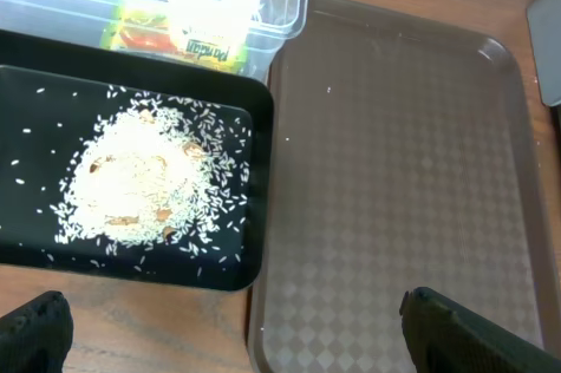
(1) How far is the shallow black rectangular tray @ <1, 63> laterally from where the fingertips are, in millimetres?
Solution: 210 mm to the left.
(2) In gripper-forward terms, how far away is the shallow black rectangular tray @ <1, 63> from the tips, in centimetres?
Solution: About 28.1 cm.
